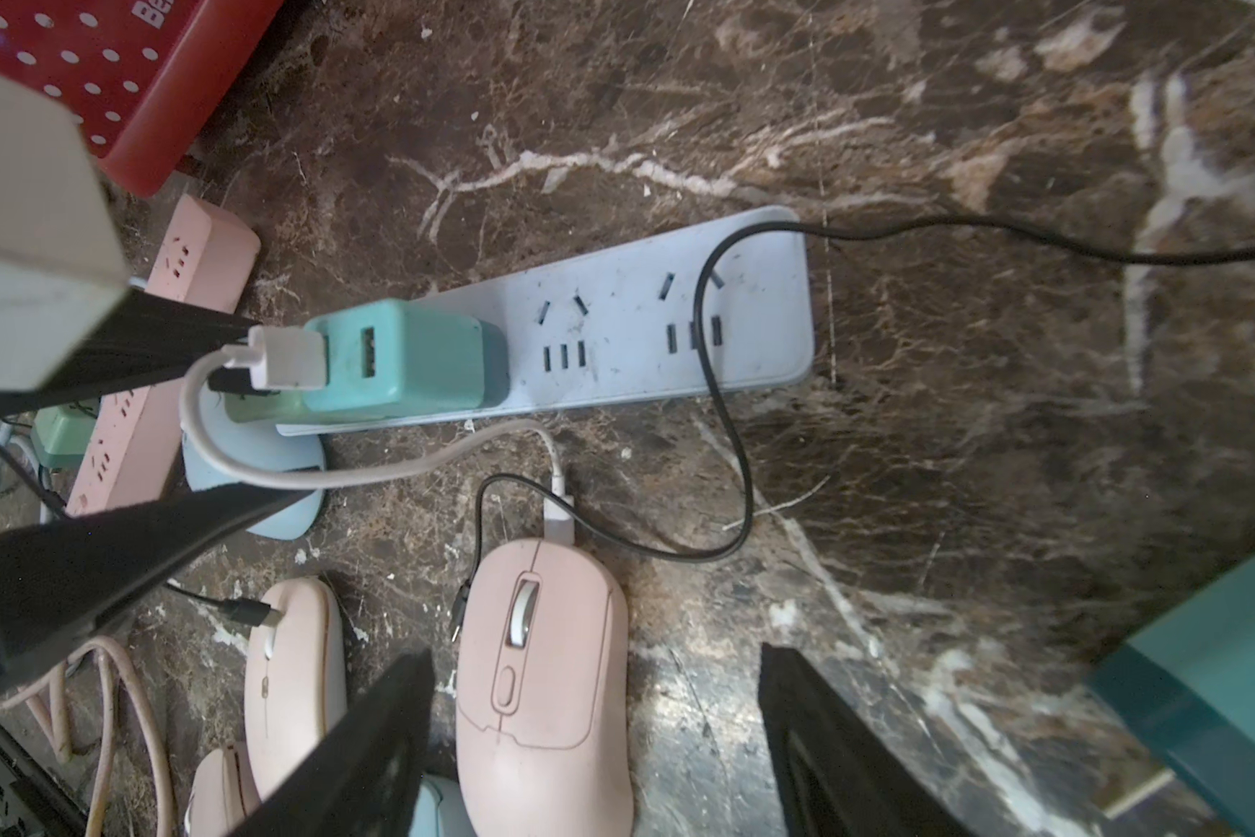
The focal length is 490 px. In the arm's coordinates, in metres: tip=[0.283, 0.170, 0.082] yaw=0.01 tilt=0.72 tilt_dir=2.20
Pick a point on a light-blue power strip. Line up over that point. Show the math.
Light-blue power strip: pixel (655, 324)
Where the gripper would land: (700, 588)
Gap right in the picture ≈ -0.003 m
Gap up in the picture ≈ 0.076 m
Picture right, in the arm's axes = (cos(yaw), sin(yaw)) = (cos(0.01), sin(0.01)) = (1.000, 0.010)
Picture up, in the arm's axes = (-sin(yaw), cos(yaw)) = (-0.010, 1.000)
Move = gap right × picture right + gap up × picture up = -0.003 × (1.000, 0.010) + 0.076 × (-0.010, 1.000) = (-0.004, 0.076) m
Goal = tip + move = (0.283, 0.170) + (-0.004, 0.076) = (0.279, 0.246) m
Length of the move = √((-0.004)² + 0.076²) = 0.076 m
Lined up before the move (within 0.02 m)? 0.076 ≥ 0.02, so no
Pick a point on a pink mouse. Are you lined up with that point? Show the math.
Pink mouse: pixel (544, 683)
Where the gripper would land: (700, 588)
Gap right in the picture ≈ -0.040 m
Gap up in the picture ≈ -0.025 m
Picture right, in the arm's axes = (cos(yaw), sin(yaw)) = (cos(0.01), sin(0.01)) = (1.000, 0.010)
Picture up, in the arm's axes = (-sin(yaw), cos(yaw)) = (-0.010, 1.000)
Move = gap right × picture right + gap up × picture up = -0.040 × (1.000, 0.010) + (-0.025) × (-0.010, 1.000) = (-0.040, -0.025) m
Goal = tip + move = (0.283, 0.170) + (-0.040, -0.025) = (0.243, 0.145) m
Length of the move = √((-0.040)² + (-0.025)²) = 0.047 m
Lined up (within 0.02 m)? 0.047 ≥ 0.02, so no
